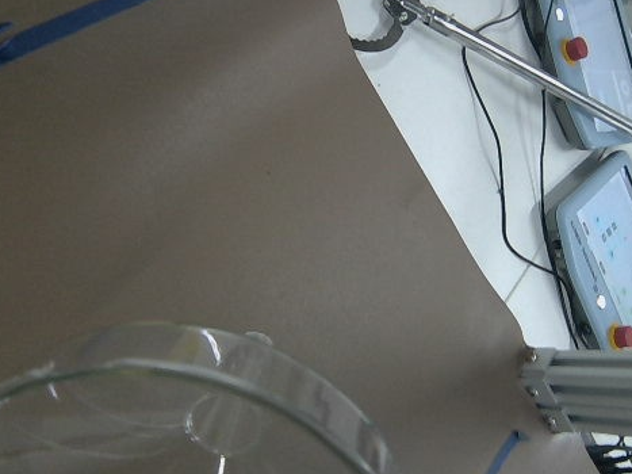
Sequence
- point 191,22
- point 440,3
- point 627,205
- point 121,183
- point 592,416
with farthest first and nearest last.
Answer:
point 627,205
point 440,3
point 592,416
point 191,22
point 121,183

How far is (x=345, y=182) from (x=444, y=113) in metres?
0.258

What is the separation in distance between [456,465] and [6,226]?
0.333m

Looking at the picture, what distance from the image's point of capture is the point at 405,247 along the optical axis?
454mm

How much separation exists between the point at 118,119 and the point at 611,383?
0.378m

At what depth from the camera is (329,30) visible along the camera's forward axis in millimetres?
442

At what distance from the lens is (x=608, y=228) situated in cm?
74.0

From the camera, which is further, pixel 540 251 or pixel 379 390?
pixel 540 251

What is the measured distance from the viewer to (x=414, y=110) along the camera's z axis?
0.612 m

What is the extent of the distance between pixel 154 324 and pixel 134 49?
15.9 cm

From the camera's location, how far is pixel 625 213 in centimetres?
76.5

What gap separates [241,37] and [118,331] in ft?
0.668

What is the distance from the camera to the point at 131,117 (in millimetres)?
352

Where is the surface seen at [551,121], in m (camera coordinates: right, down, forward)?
(0.289, -0.142, 0.749)

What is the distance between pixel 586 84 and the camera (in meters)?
0.773

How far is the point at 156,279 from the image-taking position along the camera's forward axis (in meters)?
0.348

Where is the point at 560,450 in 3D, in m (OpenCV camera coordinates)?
(0.206, 0.180, 0.525)

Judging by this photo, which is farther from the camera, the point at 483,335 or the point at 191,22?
the point at 483,335

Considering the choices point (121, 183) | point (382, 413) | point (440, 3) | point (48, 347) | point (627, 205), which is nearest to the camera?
point (48, 347)

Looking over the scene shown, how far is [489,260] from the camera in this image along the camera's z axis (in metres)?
0.644

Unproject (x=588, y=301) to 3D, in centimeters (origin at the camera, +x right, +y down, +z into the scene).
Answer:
(30.6, 7.3, 69.3)

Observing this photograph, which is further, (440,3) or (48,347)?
(440,3)

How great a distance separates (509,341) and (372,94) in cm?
22.9
